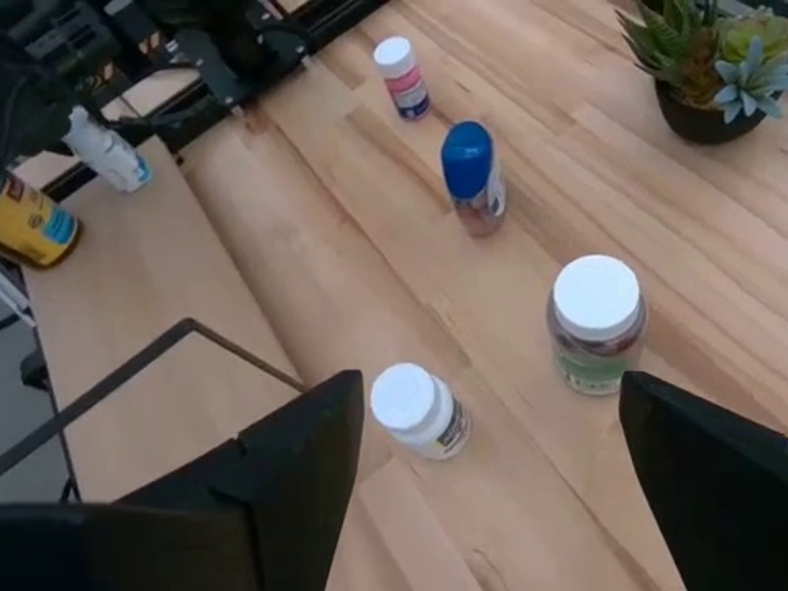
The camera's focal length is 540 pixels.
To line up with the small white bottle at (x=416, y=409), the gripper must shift left.
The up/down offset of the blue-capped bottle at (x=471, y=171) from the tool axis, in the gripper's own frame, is 0.3 centimeters up.
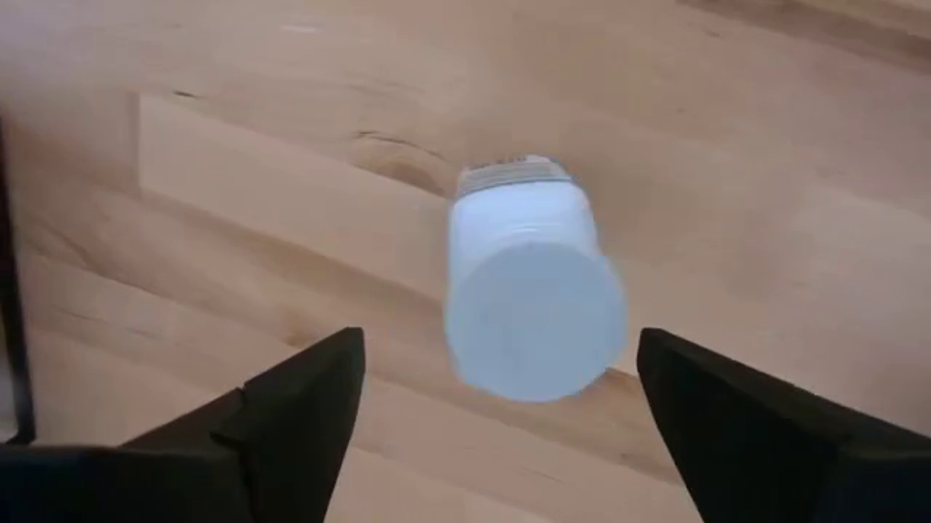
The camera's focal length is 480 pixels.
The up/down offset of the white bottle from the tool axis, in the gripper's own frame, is 1.3 centimeters up.
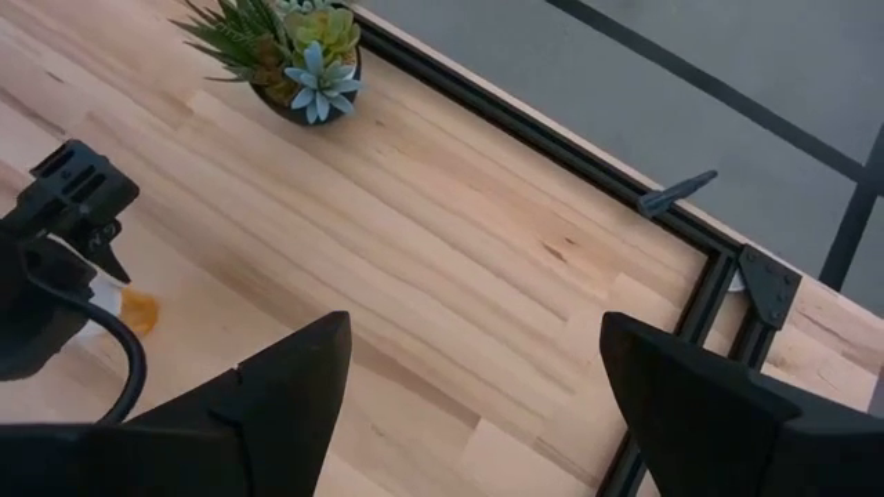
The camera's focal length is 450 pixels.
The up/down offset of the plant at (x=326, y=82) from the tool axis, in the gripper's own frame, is 5.8 centimeters up.
